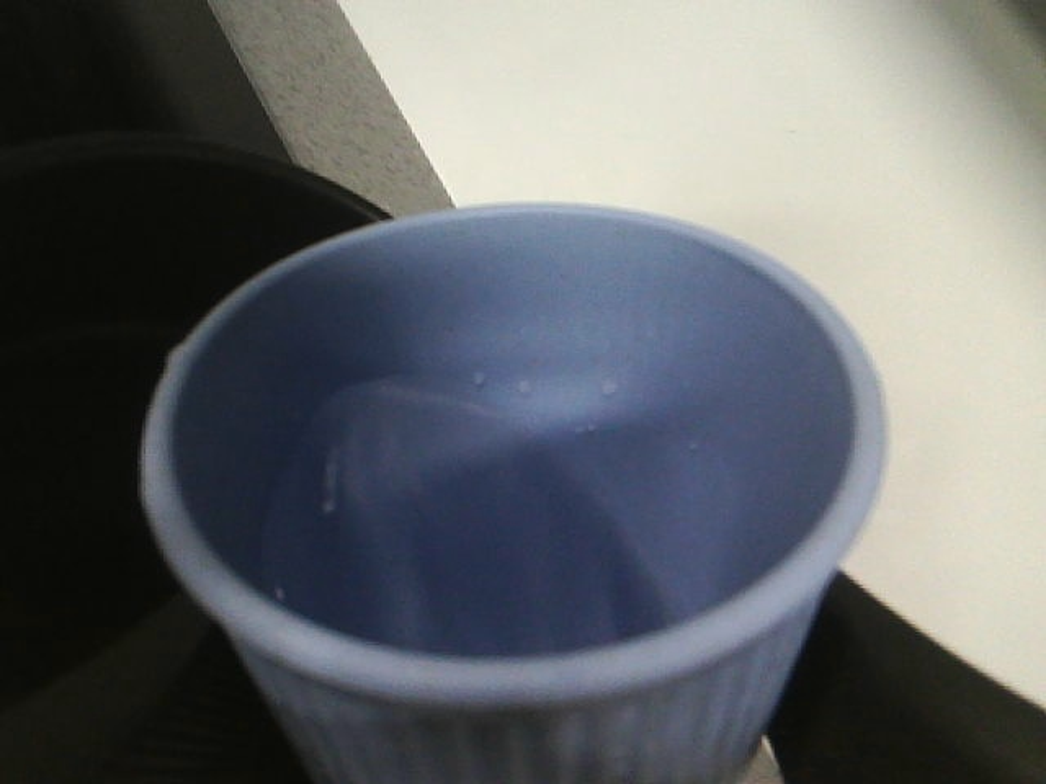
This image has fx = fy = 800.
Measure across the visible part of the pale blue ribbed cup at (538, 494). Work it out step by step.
Real size: about 7.2 cm
Endpoints: (143, 494), (873, 494)
Apparent size = 873 - 143 = 730 px
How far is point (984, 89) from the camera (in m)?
0.313
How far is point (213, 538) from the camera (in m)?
0.091
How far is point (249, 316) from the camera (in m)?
0.106
